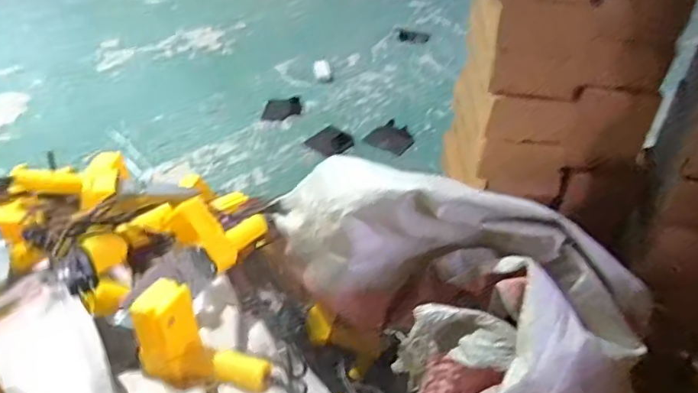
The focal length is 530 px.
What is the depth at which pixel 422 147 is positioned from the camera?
155.2 centimetres

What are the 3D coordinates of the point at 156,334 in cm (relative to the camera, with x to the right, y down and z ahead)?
(-20.3, 14.5, 56.6)

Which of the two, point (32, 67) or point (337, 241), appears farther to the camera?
point (32, 67)

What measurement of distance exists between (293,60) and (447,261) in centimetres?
136.7

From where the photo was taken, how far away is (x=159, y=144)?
1.61 meters

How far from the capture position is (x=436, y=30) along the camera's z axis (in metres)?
2.15

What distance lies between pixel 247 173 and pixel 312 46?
81.3cm

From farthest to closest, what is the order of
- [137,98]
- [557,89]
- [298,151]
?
[137,98] → [298,151] → [557,89]

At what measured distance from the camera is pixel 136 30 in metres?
2.37

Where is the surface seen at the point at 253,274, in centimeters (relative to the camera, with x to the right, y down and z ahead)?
(-17.8, 14.4, 98.9)

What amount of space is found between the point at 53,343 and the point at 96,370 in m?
0.07

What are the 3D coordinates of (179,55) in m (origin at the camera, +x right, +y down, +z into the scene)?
(-0.669, -0.559, 2.099)

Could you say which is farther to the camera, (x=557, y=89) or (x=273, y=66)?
(x=273, y=66)

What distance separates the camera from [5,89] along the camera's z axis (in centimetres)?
201.3

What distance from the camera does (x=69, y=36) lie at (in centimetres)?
241.0

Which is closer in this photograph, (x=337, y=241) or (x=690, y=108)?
(x=337, y=241)

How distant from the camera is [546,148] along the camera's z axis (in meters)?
0.81

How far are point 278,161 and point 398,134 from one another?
0.37 metres

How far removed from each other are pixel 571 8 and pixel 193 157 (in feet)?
3.67

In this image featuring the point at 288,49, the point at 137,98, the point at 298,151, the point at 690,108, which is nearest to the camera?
the point at 690,108

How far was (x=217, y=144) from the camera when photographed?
62.84 inches

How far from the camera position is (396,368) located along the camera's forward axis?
83.0 centimetres

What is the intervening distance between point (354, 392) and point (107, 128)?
4.105 ft
